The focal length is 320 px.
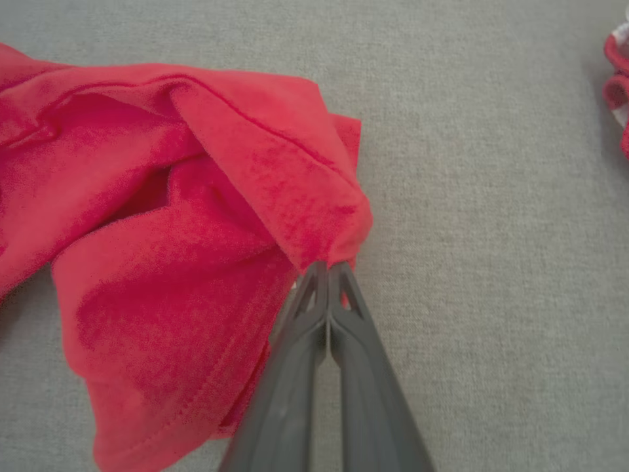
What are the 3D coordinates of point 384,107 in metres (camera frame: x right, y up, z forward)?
(0.041, 0.075, 0.189)

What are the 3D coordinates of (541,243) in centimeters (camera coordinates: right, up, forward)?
(11.7, -0.3, 15.5)

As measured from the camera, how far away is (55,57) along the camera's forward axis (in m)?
0.22

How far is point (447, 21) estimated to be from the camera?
0.720 ft

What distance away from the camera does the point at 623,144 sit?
156mm

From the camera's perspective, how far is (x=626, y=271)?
14.8cm

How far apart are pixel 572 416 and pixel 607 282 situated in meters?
0.07

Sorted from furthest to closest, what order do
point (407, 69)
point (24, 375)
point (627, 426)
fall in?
point (407, 69) > point (24, 375) > point (627, 426)

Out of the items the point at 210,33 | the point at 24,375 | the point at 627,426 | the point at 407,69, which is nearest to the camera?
the point at 627,426

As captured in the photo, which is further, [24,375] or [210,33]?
[210,33]

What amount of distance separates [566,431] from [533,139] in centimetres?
15.3

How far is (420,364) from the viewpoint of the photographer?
140 millimetres

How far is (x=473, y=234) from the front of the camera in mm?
158

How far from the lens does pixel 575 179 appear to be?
0.17 m

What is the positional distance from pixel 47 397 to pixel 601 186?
0.30 m

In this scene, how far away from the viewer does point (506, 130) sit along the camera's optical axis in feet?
0.59

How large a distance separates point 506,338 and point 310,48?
0.20 m

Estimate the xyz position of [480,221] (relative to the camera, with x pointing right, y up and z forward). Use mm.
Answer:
(86, 8, 161)

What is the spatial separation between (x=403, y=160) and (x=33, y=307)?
0.20 metres

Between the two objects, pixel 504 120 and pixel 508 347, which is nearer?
pixel 508 347

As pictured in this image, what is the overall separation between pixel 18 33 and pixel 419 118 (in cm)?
28.1

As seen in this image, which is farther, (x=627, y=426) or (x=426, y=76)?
(x=426, y=76)

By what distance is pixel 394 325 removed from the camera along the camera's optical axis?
0.479ft
